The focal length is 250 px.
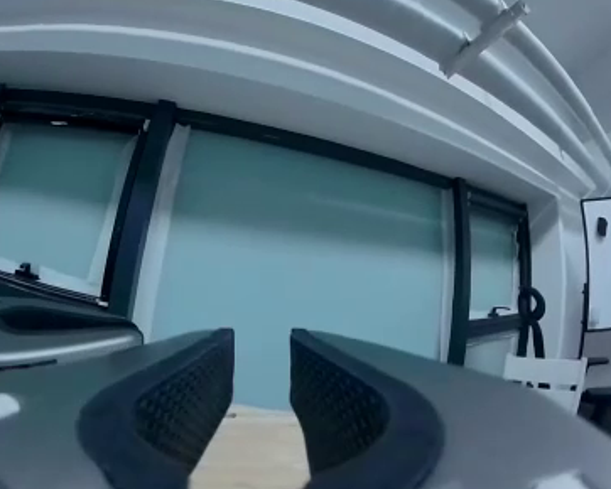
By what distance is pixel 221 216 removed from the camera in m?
1.016

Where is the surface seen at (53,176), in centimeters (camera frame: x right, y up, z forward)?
(-106.4, 25.9, 73.3)

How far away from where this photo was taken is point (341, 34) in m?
0.770

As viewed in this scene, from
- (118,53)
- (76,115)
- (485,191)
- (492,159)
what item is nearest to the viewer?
(118,53)

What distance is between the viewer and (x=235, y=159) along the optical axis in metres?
1.048

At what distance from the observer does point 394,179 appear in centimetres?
137.5

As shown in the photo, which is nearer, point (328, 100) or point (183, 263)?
point (328, 100)

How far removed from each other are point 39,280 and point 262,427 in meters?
1.007

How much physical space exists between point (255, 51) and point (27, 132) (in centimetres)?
112.3

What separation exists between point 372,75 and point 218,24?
66.5cm

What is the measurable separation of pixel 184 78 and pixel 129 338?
0.929 metres

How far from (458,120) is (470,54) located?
1.436ft

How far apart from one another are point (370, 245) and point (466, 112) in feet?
2.831

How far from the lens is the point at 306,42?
0.802 meters

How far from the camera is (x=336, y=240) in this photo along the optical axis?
3.965 feet

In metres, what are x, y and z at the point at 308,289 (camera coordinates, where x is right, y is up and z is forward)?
(0.013, -0.199, 1.140)

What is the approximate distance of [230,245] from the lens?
40.32 inches

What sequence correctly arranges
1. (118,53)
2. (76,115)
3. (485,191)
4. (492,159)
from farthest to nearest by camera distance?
(485,191), (492,159), (76,115), (118,53)

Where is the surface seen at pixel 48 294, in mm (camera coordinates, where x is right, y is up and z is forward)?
(-952, -233, 674)

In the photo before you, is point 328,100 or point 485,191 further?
point 485,191

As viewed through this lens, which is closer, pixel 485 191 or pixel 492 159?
pixel 492 159

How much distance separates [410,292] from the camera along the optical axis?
1.359 metres

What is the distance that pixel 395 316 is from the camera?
1.312 m
